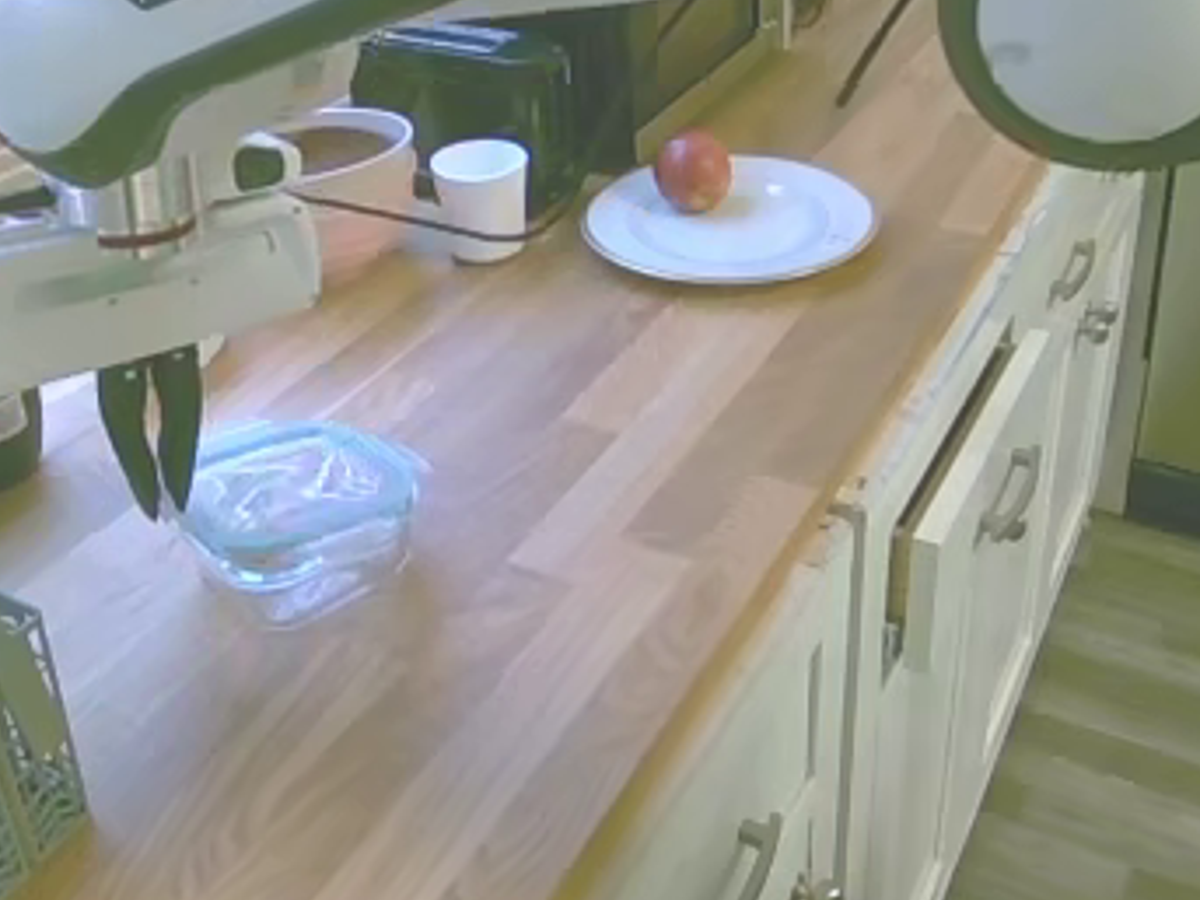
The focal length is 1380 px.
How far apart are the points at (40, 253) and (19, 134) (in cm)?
14.2
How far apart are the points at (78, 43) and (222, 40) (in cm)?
6.1
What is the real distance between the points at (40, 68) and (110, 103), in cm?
3.0
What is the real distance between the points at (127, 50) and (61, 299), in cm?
21.4
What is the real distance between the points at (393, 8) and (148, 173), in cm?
24.4
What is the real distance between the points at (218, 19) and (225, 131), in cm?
10.1
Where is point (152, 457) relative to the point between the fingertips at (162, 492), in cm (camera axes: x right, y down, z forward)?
0.0, -2.3, -2.2
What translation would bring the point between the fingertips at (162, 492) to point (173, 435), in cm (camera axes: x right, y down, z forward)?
1.0, -3.4, -1.7
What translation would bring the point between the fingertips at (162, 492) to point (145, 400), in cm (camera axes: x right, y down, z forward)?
0.0, -5.4, -3.3
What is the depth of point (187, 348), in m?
0.74
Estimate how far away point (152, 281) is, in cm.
71.4
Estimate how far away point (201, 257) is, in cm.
73.1
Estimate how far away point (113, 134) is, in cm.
53.4
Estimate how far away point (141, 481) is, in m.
0.76
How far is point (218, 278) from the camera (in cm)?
73.8
